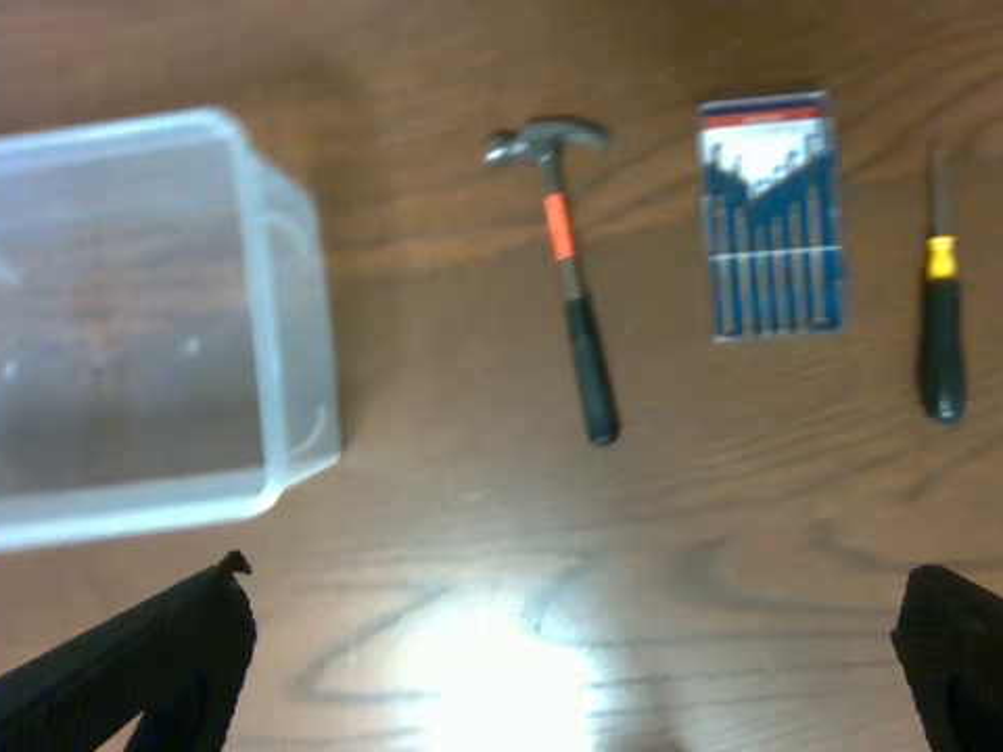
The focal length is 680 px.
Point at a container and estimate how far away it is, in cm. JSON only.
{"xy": [122, 385], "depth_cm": 40.5}
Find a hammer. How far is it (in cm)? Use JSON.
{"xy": [535, 145], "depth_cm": 38.0}
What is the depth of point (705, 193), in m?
0.375
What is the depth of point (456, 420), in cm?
39.0
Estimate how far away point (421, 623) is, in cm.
39.0
